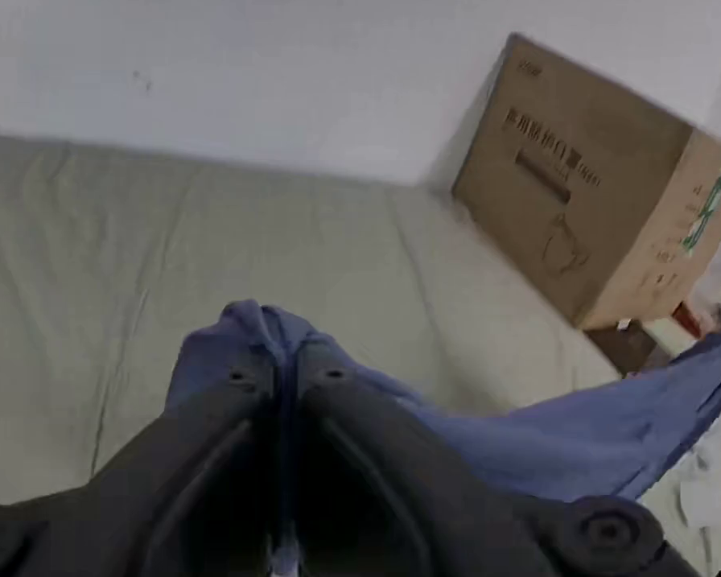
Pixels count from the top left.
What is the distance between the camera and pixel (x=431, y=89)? about 111.3 cm
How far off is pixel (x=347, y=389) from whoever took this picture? about 9.8 cm
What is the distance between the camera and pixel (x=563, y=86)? about 96.7 cm
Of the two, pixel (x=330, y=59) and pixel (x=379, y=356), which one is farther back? pixel (x=330, y=59)
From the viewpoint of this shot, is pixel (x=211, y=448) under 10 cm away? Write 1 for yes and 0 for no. 1
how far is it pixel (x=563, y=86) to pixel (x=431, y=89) about 34.5 cm
